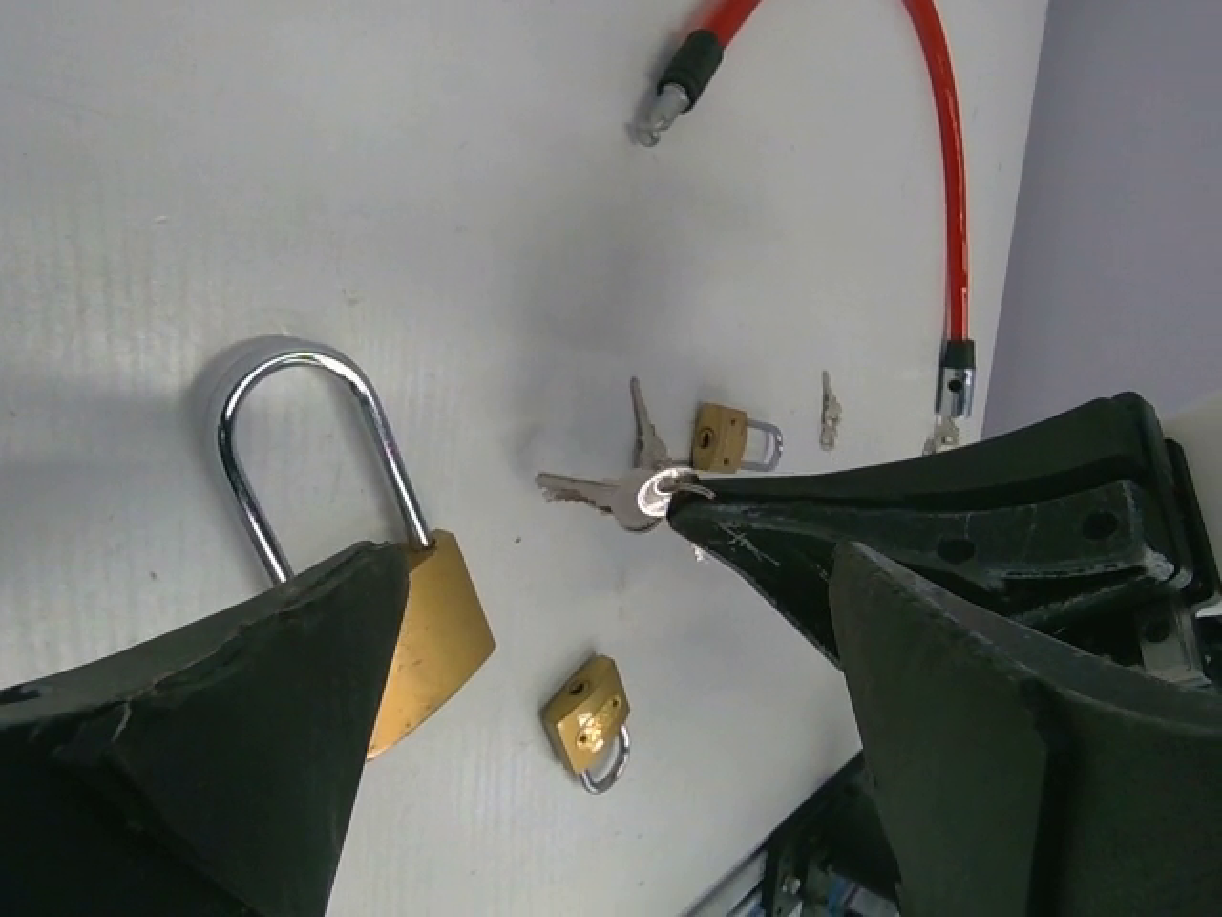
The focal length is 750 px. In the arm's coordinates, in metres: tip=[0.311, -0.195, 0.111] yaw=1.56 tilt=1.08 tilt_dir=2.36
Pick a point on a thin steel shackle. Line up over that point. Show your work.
Thin steel shackle: pixel (270, 354)
Spot straight below the gripper: (350, 491)
Gap right in the image ≈ -0.020 m
Gap up in the image ≈ 0.039 m
Image right, in the arm's axes = (cos(yaw), sin(yaw)) = (cos(1.56), sin(1.56)) = (0.011, 1.000)
Image up, in the arm's axes = (-sin(yaw), cos(yaw)) = (-1.000, 0.011)
Move = gap right · image right + gap up · image up = -0.020 · (0.011, 1.000) + 0.039 · (-1.000, 0.011) = (-0.039, -0.020) m
Goal = tip + move = (0.311, -0.195) + (-0.039, -0.020) = (0.272, -0.215) m
Distance to move = √((-0.039)² + (-0.020)²) = 0.044 m
Already lined up (within 0.02 m)? 0.044 ≥ 0.02, so no
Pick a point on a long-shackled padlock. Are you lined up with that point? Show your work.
Long-shackled padlock: pixel (443, 648)
Spot straight below the gripper: (350, 491)
Gap right in the image ≈ 0.019 m
Gap up in the image ≈ -0.048 m
Image right, in the arm's axes = (cos(yaw), sin(yaw)) = (cos(1.56), sin(1.56)) = (0.011, 1.000)
Image up, in the arm's axes = (-sin(yaw), cos(yaw)) = (-1.000, 0.011)
Move = gap right · image right + gap up · image up = 0.019 · (0.011, 1.000) + (-0.048) · (-1.000, 0.011) = (0.048, 0.018) m
Goal = tip + move = (0.311, -0.195) + (0.048, 0.018) = (0.359, -0.177) m
Distance to move = √(0.048² + 0.018²) = 0.051 m
Lined up (within 0.02 m)? 0.051 ≥ 0.02, so no
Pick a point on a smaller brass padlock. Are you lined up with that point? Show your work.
Smaller brass padlock: pixel (587, 715)
Spot straight below the gripper: (350, 491)
Gap right in the image ≈ 0.089 m
Gap up in the image ≈ -0.103 m
Image right, in the arm's axes = (cos(yaw), sin(yaw)) = (cos(1.56), sin(1.56)) = (0.011, 1.000)
Image up, in the arm's axes = (-sin(yaw), cos(yaw)) = (-1.000, 0.011)
Move = gap right · image right + gap up · image up = 0.089 · (0.011, 1.000) + (-0.103) · (-1.000, 0.011) = (0.104, 0.088) m
Goal = tip + move = (0.311, -0.195) + (0.104, 0.088) = (0.415, -0.107) m
Distance to move = √(0.104² + 0.088²) = 0.136 m
Lined up (within 0.02 m)? 0.136 ≥ 0.02, so no
